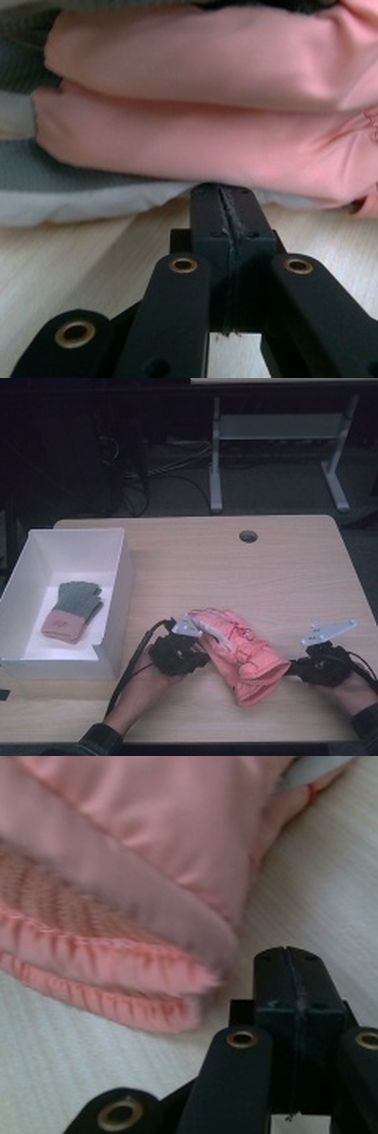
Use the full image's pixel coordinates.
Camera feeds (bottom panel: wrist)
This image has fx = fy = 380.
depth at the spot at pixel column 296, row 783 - 14.2 centimetres
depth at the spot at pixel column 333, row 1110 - 7.2 centimetres
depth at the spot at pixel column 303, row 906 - 13.3 centimetres
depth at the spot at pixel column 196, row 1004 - 10.6 centimetres
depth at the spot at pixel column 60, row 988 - 14.3 centimetres
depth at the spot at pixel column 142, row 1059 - 12.9 centimetres
